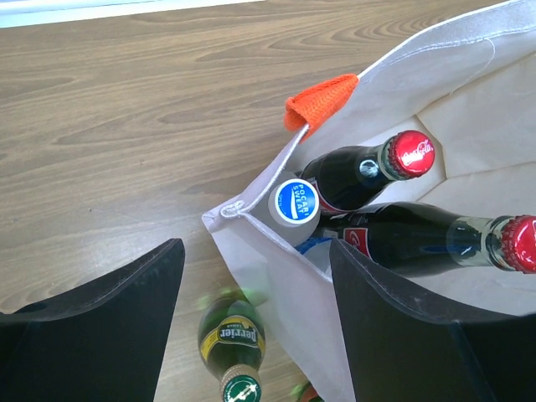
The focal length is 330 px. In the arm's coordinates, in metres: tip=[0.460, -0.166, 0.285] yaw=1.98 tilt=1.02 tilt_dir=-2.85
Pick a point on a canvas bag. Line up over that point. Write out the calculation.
Canvas bag: at (470, 110)
Spot straight below the gripper: (226, 247)
Gap right in the image ~ 0.262 m
Gap up in the image ~ 0.150 m
Image right, in the arm's axes = (cos(yaw), sin(yaw)) = (cos(1.98), sin(1.98)) = (-0.398, 0.917)
Image up, in the arm's axes = (-sin(yaw), cos(yaw)) = (-0.917, -0.398)
Move = gap right * image right + gap up * image up = 0.262 * (-0.398, 0.917) + 0.150 * (-0.917, -0.398) = (-0.242, 0.181) m
Target = tip + move = (0.460, -0.166) + (-0.242, 0.181) = (0.218, 0.015) m
Distance to move = sqrt((-0.242)**2 + 0.181**2) = 0.302 m
Lined up before the move (within 0.02 m)? 0.302 >= 0.02, so no
